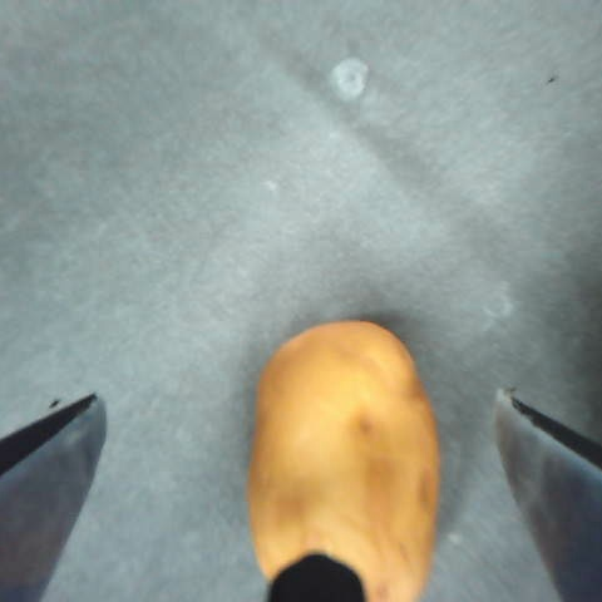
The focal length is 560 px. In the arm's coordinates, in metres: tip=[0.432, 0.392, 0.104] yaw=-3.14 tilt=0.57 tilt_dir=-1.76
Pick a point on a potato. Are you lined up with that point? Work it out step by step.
Potato: pixel (343, 488)
Where the gripper would land: (292, 407)
Error right in the image ≈ 0.014 m
Error up in the image ≈ -0.022 m
Image right, in the arm's axes = (cos(yaw), sin(yaw)) = (cos(-3.14), sin(-3.14)) = (-1.000, -0.002)
Image up, in the arm's axes = (-sin(yaw), cos(yaw)) = (0.002, -1.000)
Move = error right * image right + error up * image up = 0.014 * (-1.000, -0.002) + (-0.022) * (0.002, -1.000) = (-0.014, 0.022) m
New position = tip + move = (0.432, 0.392) + (-0.014, 0.022) = (0.418, 0.414) m
Length of the move = sqrt((-0.014)^2 + 0.022^2) = 0.026 m
Lined up (within 0.02 m)? 0.026 >= 0.02, so no
